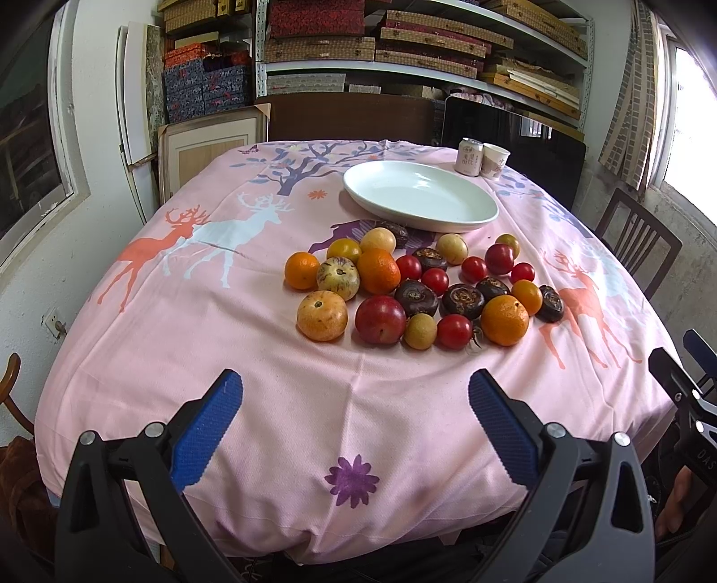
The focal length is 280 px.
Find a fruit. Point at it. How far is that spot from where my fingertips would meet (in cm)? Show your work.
Where the fingertips would meet: pixel (354, 367), depth ≈ 13.1 cm
Fruit: pixel (322, 316), depth ≈ 21.6 cm
Forward = object depth - fingertip depth = 21.6 - 13.1 = 8.5 cm
Right of the fingertips ≈ -2.5 cm
Down from the fingertips ≈ -1.8 cm
Straight-line distance = sqrt(forward^2 + right^2 + down^2) = sqrt(8.5^2 + (-2.5)^2 + (-1.8)^2) = 9.0 cm
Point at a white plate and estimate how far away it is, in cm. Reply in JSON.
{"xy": [424, 197], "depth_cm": 45.0}
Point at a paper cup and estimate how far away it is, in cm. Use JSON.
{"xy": [494, 154], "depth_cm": 55.6}
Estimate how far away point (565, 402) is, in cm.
17.0
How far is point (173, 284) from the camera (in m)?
0.254
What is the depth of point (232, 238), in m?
0.330
